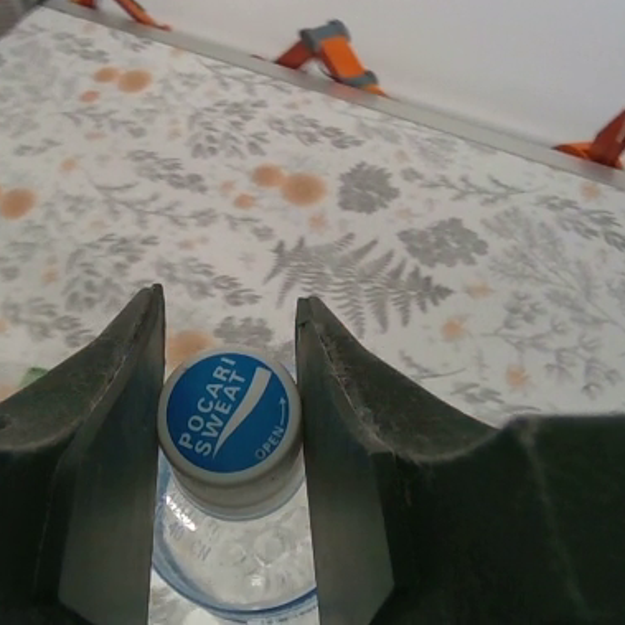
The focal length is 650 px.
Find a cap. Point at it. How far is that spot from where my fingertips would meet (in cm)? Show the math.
Where the fingertips would meet: pixel (234, 310), depth ≈ 14.9 cm
Cap: pixel (230, 406), depth ≈ 12.5 cm
Ahead = object depth - fingertip depth = 12.5 - 14.9 = -2.4 cm
Right of the fingertips ≈ -0.1 cm
Down from the fingertips ≈ 1.5 cm
Distance = √(ahead² + right² + down²) = √((-2.4)² + (-0.1)² + 1.5²) = 2.8 cm
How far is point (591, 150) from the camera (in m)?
0.622
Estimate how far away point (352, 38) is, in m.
0.686
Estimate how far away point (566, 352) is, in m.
0.494
